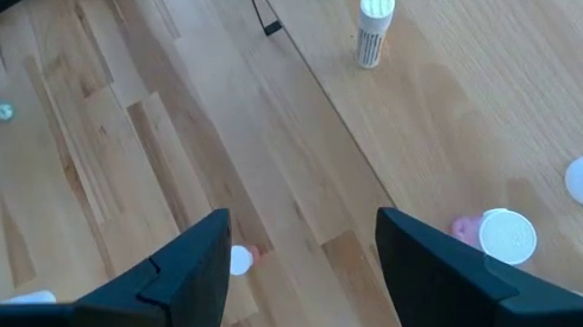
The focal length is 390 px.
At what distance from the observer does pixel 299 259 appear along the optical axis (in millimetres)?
409

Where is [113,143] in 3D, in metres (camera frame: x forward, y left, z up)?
(0.449, 0.212, 0.024)

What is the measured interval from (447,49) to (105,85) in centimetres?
38.8

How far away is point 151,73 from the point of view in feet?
1.498

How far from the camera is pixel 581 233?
0.247 meters

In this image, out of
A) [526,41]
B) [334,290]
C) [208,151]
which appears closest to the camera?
[526,41]

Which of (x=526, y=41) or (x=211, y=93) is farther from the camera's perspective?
(x=211, y=93)

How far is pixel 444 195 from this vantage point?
258 millimetres

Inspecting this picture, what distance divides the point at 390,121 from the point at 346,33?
0.239 ft

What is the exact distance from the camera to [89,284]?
42.8 centimetres

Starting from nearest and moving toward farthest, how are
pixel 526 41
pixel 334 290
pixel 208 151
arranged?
pixel 526 41
pixel 334 290
pixel 208 151

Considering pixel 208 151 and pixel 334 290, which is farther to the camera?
pixel 208 151

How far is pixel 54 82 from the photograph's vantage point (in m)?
0.470

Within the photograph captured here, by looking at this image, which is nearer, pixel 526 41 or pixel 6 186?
pixel 526 41

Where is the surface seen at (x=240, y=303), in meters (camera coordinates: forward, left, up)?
(0.409, 0.054, -0.149)

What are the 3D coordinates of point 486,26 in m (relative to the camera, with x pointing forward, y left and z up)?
(0.272, -0.135, 0.095)

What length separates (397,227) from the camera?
3.62 inches

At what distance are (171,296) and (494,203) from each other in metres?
0.245

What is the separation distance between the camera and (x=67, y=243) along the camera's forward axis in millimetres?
437

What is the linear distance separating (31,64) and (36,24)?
0.184 feet

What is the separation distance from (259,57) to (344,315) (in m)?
0.296

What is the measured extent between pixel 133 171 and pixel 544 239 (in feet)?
1.295

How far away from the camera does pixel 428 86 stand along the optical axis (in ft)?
0.887
